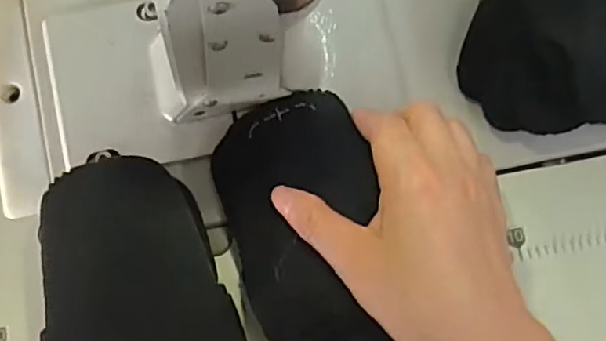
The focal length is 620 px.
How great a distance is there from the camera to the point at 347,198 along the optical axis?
31.0cm

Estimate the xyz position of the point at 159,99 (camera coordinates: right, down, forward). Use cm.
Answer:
(-8.3, -4.1, 35.5)

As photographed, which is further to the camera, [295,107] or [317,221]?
[295,107]

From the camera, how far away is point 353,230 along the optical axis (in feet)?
0.956

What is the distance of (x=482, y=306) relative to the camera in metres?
0.262

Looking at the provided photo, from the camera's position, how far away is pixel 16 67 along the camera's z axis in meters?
0.361

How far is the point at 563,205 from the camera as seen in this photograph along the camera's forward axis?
0.371 metres

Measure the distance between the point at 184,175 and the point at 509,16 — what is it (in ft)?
0.643

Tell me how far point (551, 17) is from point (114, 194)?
23.8cm

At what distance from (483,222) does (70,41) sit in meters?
0.251

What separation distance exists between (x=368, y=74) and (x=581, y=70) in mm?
110

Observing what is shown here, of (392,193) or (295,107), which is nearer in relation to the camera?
(392,193)

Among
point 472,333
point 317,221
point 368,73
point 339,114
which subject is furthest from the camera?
point 368,73

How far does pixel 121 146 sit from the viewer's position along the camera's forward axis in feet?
1.145

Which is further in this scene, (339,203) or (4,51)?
(4,51)

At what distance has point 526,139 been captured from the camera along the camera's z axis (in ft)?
1.239

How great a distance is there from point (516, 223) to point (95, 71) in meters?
0.260

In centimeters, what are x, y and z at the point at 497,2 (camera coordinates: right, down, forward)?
(10.5, -9.0, 35.3)

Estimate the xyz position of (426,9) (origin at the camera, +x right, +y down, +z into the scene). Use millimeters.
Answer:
(72, -95, 380)

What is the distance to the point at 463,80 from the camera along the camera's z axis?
36.4cm

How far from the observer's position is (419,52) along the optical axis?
37.5cm

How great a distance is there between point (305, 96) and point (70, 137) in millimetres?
136

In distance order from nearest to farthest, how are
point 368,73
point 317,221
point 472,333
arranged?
point 472,333 < point 317,221 < point 368,73
